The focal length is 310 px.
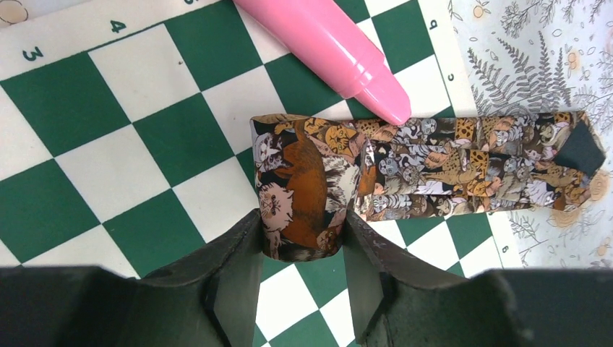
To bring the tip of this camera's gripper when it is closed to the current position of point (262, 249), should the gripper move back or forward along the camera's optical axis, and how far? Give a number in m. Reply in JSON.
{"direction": "back", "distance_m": 0.028}

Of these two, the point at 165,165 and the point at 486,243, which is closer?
the point at 165,165

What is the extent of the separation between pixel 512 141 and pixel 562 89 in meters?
0.075

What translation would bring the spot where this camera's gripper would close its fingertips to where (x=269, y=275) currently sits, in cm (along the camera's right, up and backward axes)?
(-2.1, -4.0, -3.6)

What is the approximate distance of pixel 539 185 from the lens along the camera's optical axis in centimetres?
24.0

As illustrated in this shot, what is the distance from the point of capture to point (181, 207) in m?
0.164

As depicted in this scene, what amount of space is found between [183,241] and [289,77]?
107 mm

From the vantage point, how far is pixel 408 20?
19.7cm

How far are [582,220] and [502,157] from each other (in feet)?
0.449

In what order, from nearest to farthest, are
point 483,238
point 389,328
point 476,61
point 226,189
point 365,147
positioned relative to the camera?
1. point 389,328
2. point 365,147
3. point 226,189
4. point 476,61
5. point 483,238

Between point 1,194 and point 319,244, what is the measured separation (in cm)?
14.4

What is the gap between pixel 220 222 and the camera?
0.172 m

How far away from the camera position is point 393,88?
0.171 metres

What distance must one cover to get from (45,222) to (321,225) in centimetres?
13.1

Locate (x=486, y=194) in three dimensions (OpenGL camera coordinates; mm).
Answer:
(129, -13, -223)

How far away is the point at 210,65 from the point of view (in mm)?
161

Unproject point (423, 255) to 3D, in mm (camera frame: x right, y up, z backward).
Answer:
(84, -57, -224)

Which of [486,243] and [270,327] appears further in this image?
[486,243]

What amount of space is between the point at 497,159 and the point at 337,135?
160 mm

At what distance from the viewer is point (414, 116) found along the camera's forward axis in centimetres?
20.7

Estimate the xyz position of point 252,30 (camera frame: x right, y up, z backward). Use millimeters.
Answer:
(-30, 79, -166)

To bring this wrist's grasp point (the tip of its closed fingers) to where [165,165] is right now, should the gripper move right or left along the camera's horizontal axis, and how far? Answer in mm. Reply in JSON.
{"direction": "left", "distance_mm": 71}

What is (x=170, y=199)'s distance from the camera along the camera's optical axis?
0.162m

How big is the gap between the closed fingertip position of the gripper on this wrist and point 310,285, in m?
0.068

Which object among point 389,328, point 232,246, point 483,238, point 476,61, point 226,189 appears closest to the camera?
point 389,328

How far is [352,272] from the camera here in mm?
109

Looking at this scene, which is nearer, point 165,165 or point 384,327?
point 384,327
